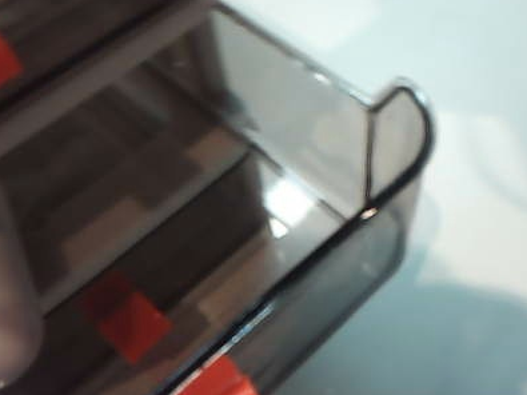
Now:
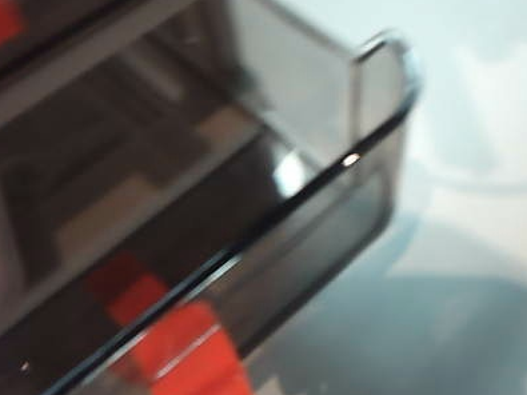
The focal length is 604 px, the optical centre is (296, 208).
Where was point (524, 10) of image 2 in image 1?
[481, 38]
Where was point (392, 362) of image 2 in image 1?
[342, 377]
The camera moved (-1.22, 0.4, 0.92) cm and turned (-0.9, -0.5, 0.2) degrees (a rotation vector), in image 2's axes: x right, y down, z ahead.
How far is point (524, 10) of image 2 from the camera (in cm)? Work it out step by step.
Match in image 1: (481, 38)
Lens distortion: small
Corrected for the turn = (481, 38) rotated by (0.9, 0.5, -0.2) degrees = (487, 27)
Parallax in x = 487 − 524 = -37 px
Pixels from centre = 487 − 296 = 191 px
Depth = (focal length × move right − pixels from centre × move ahead) / parallax = (604 × (-1.22) − 191 × 0.92) / (-37) = (-736.88 − 175.72) / (-37) = -912.6 / (-37) = 24.7 cm
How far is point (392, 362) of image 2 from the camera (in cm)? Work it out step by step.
Match in image 1: (342, 377)
Lens distortion: small
Corrected for the turn = (342, 377) rotated by (0.9, 0.5, -0.2) degrees = (348, 367)
Parallax in x = 348 − 392 = -44 px
Pixels from centre = 348 − 296 = 52 px
Depth = (focal length × move right − pixels from centre × move ahead) / parallax = (604 × (-1.22) − 52 × 0.92) / (-44) = (-736.88 − 47.84) / (-44) = -784.72 / (-44) = 17.8 cm
